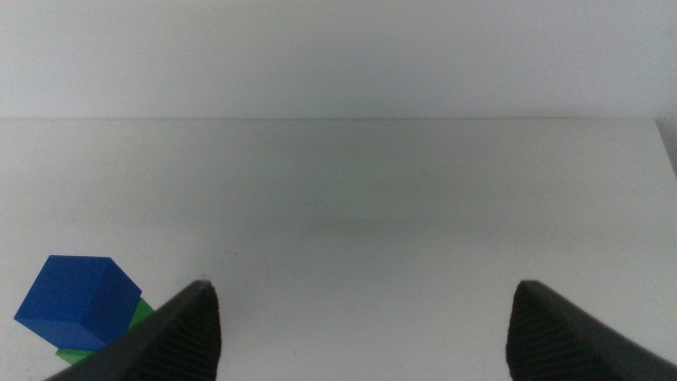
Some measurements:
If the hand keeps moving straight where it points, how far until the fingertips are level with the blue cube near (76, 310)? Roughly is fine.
16cm
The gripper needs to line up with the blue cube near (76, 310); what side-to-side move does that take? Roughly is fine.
17cm left
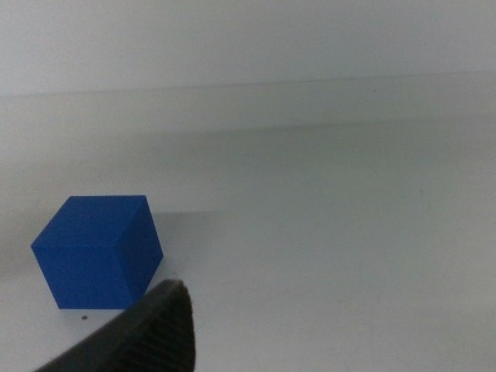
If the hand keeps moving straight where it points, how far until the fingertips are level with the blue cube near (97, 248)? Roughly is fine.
18cm
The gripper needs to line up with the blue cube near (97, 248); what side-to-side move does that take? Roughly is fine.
14cm left
